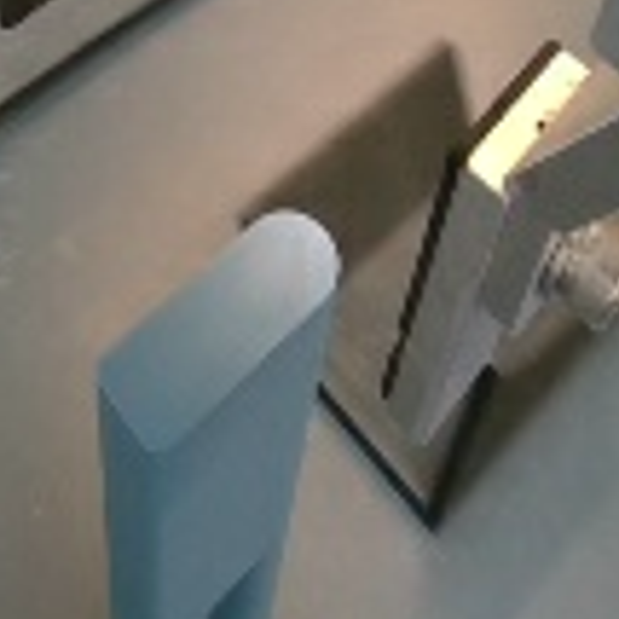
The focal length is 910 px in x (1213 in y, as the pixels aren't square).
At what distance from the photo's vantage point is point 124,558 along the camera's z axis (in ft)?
0.637

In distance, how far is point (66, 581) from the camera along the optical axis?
0.301 meters

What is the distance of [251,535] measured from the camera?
220 millimetres

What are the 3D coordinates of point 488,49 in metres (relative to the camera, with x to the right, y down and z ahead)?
(0.084, -0.094, 0.459)

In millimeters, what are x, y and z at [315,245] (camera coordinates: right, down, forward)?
(1, -9, 186)

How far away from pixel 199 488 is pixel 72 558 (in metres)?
0.145

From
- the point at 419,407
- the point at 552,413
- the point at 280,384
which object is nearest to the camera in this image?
the point at 419,407

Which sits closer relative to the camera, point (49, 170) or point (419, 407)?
point (419, 407)

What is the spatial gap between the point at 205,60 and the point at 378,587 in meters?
0.209

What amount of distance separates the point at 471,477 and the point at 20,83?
0.227 metres

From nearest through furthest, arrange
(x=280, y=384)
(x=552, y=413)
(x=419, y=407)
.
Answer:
(x=419, y=407) < (x=280, y=384) < (x=552, y=413)

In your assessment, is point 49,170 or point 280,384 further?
point 49,170

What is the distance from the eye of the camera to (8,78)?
388 mm

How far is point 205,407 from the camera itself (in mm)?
164

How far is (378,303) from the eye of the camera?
36.7cm

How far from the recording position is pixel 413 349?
12.9 centimetres

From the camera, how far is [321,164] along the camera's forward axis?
35.9cm

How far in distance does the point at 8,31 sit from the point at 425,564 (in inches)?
9.54

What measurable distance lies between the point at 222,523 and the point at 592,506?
0.191m

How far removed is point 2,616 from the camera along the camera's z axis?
29.2 centimetres

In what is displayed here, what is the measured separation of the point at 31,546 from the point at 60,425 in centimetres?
3.9

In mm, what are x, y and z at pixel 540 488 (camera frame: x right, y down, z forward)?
(83, 49, 348)
